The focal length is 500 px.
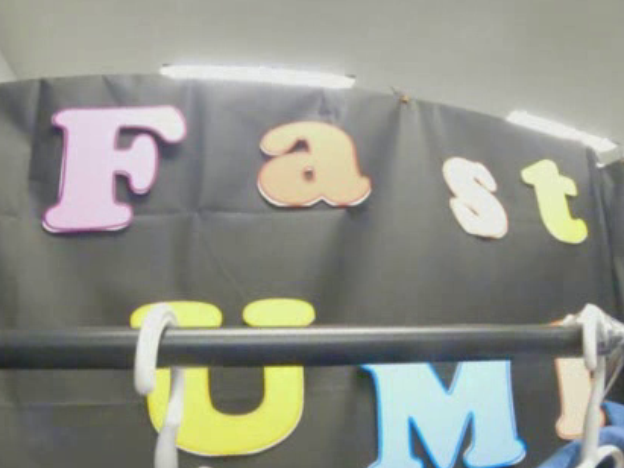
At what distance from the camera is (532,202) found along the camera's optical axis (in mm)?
1228

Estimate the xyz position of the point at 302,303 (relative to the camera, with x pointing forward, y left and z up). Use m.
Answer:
(0.924, 0.017, -0.150)

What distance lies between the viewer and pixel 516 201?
1.211m

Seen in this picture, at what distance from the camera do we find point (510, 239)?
1.143 meters

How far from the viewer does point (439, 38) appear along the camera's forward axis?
2505 millimetres

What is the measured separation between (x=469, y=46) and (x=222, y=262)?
239.6 centimetres

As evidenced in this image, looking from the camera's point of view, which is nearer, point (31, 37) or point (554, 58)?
point (31, 37)

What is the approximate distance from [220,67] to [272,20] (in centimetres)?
52.1

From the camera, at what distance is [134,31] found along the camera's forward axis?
2.255 meters

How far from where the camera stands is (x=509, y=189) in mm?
1222

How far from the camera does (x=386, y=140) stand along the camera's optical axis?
117.1 cm

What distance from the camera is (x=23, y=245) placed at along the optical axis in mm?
785

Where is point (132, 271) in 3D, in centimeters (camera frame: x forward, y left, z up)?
(85.4, 33.1, -7.0)

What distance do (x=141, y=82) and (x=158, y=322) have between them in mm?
1035

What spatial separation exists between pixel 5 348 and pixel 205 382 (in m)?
0.693

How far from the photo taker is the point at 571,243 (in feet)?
4.002

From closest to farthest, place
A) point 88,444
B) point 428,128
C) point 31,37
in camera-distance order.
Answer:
1. point 88,444
2. point 428,128
3. point 31,37

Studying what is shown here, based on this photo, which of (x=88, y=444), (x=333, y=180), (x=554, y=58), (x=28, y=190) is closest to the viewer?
(x=88, y=444)

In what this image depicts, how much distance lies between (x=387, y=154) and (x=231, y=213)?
424 millimetres

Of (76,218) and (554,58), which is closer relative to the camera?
(76,218)

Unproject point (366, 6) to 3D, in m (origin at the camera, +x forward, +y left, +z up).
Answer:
(2.259, -0.334, 1.362)

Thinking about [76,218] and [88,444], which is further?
[76,218]

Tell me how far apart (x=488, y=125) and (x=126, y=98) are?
3.165 ft
